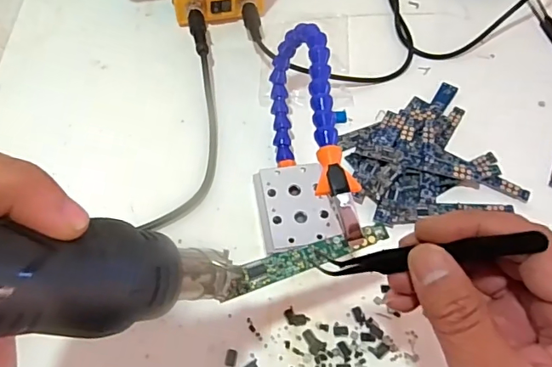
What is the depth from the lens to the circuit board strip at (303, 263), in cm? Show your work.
Edge pixels: (217, 299), (388, 235)
Actual span parallel to the image plane: about 10.1 cm
Apparent span = sqrt((388 - 217)^2 + (299 - 235)^2) = 183 px
Focal length: about 480 px
Depth = focal length * actual span / apparent span = 480 * 10.1 / 183 = 26.5 cm
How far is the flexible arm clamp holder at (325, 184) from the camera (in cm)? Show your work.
Edge pixels: (290, 29), (325, 239)
Actual span parallel to the image plane: about 15.9 cm
Apparent span = sqrt((325 - 290)^2 + (239 - 29)^2) = 213 px
Depth = focal length * actual span / apparent span = 480 * 15.9 / 213 = 35.8 cm
